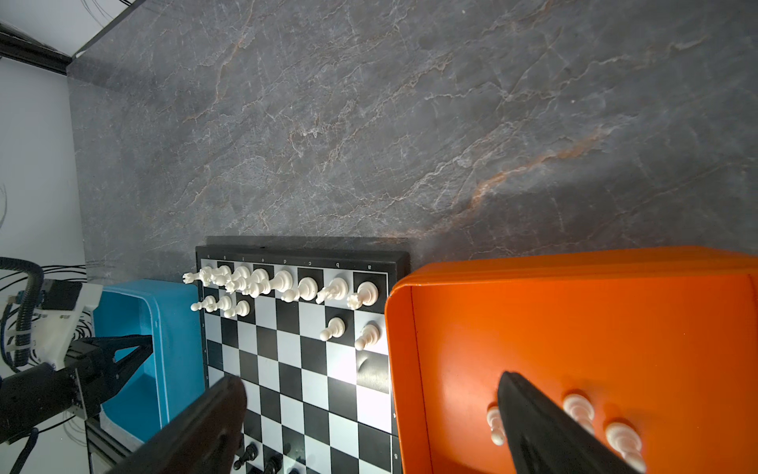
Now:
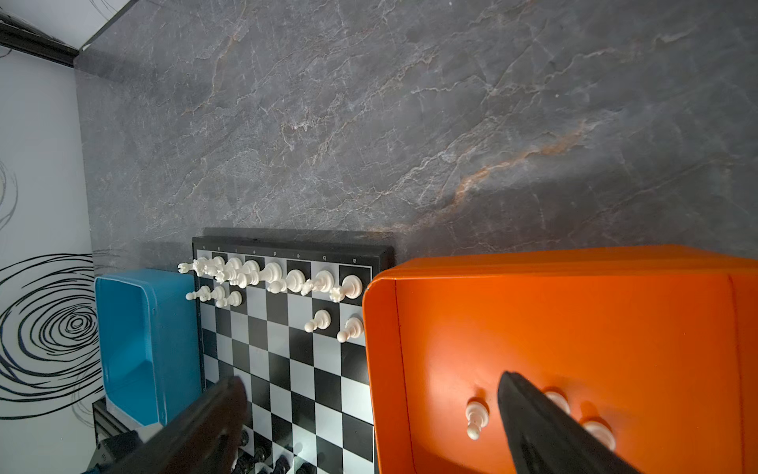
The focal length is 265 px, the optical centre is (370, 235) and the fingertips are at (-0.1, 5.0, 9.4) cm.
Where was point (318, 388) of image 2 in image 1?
[331, 398]
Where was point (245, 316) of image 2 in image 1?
[253, 326]
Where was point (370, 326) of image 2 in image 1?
[391, 333]
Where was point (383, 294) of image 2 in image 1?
[402, 300]
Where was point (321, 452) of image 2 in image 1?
[336, 463]
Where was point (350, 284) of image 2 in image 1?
[366, 291]
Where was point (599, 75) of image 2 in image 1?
[614, 81]
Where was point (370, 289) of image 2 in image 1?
[393, 295]
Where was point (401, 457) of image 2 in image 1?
[420, 465]
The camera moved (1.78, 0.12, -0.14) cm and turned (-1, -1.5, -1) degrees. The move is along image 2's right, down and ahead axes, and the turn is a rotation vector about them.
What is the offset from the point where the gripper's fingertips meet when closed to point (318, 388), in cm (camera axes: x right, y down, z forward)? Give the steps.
In image 1: (331, 398)
Lens distortion: small
Without the rotation = (331, 398) rotated by (1, 1.5, 1) degrees = (336, 390)
Parallax in x = 336 - 318 = 18 px
Pixels from centre = 336 - 370 = -34 px
Depth = (focal length · move right - pixels from centre · move ahead) / parallax = (265 · 1.78 - (-34) · (-0.14)) / 18 = (471.7 - 4.76) / 18 = 466.94 / 18 = 25.9 cm
Right of the camera ≈ -5.1 cm
Down from the camera ≈ 14.0 cm
Offset = (right, down, depth) - fingertips = (-5.1, 14.0, 25.9) - (-0.1, 5.0, 9.4) = (-5.0, 9.0, 16.5) cm
Would the fingertips close on that exact spot? no
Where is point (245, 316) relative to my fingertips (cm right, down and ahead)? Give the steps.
In image 1: (253, 326)
Lens distortion: small
Without the rotation = (253, 326) rotated by (1, 1.5, 1) degrees = (260, 318)
Parallax in x = 260 - 245 = 15 px
Pixels from centre = 260 - 370 = -110 px
Depth = (focal length · move right - pixels from centre · move ahead) / parallax = (265 · 1.78 - (-110) · (-0.14)) / 15 = (471.7 - 15.4) / 15 = 456.3 / 15 = 30.4 cm
Right of the camera ≈ -14.3 cm
Down from the camera ≈ 8.6 cm
Offset = (right, down, depth) - fingertips = (-14.3, 8.6, 30.4) - (-0.1, 5.0, 9.4) = (-14.2, 3.6, 21.0) cm
Would the fingertips close on that exact spot? no
